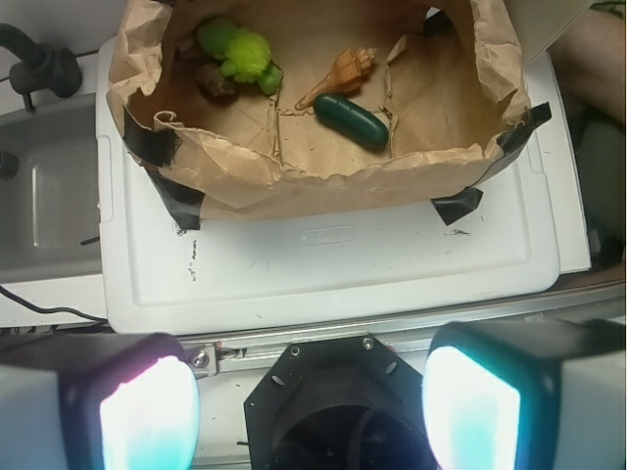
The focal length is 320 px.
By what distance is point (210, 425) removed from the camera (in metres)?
0.28

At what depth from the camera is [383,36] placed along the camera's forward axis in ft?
0.95

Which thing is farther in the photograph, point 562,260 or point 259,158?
point 562,260

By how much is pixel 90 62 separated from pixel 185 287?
264mm

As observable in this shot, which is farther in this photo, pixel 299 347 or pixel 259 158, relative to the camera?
pixel 299 347

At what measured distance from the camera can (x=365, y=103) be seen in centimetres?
28.9

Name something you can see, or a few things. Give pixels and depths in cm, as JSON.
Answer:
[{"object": "white counter", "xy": [322, 268], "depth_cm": 28.0}]

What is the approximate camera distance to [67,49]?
298mm

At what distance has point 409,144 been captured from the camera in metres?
0.28

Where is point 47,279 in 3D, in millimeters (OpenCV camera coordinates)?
(-251, 40, 308)

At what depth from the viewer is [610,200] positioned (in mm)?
437

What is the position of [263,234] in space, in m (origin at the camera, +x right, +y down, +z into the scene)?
(-0.030, -0.005, 0.284)

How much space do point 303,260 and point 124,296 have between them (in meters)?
0.16

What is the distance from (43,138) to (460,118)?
1.476 ft

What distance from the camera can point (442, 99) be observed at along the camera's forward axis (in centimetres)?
28.3

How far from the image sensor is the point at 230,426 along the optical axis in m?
0.28

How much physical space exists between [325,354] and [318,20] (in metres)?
0.29
